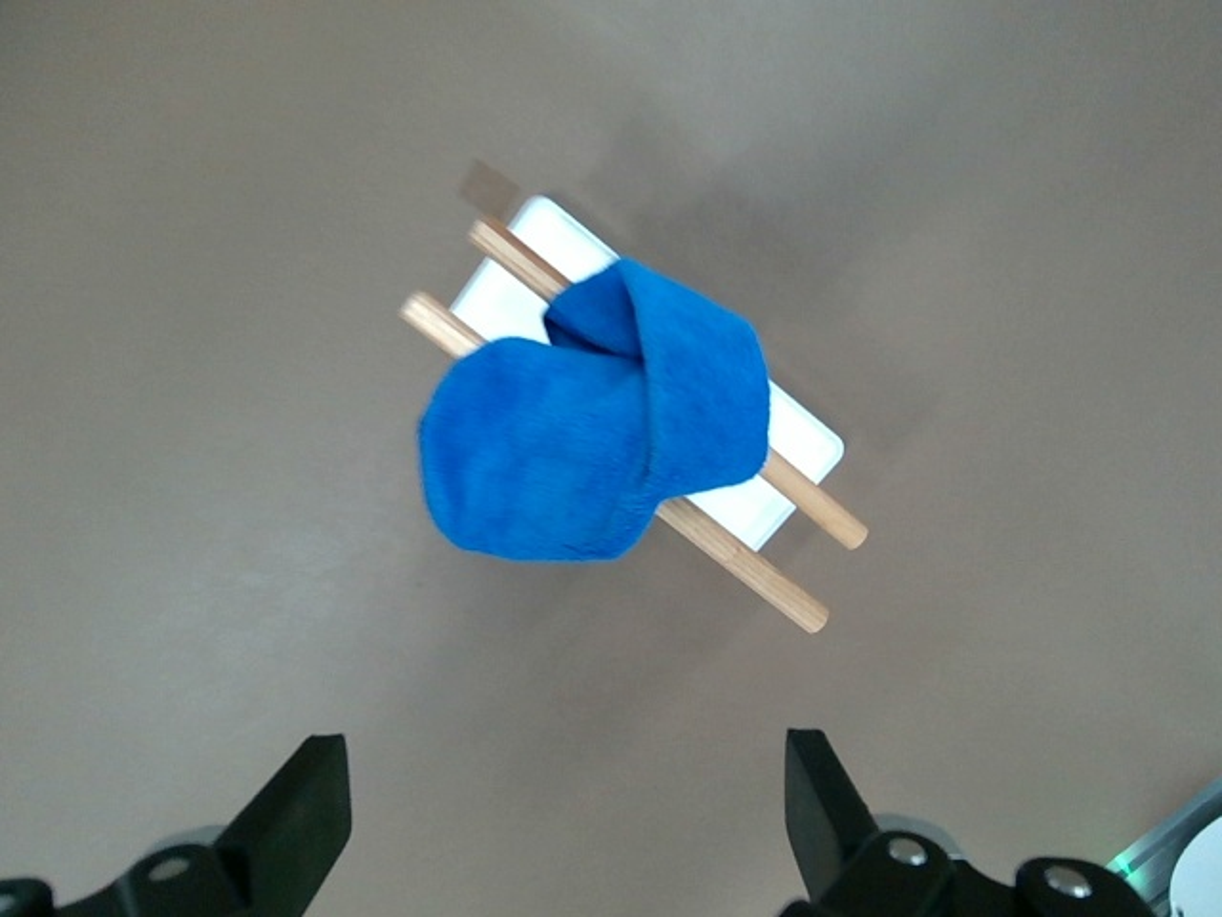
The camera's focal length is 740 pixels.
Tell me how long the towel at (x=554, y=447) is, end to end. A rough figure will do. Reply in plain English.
Somewhere around 158 mm.

